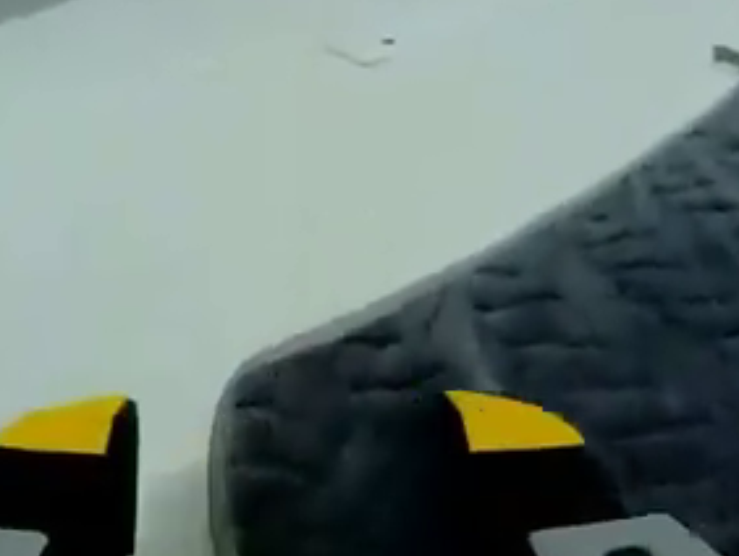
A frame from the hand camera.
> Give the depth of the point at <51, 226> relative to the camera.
Approx. 22.6 cm.
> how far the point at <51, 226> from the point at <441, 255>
Approx. 17.5 cm.
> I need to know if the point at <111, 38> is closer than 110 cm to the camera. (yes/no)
Yes.
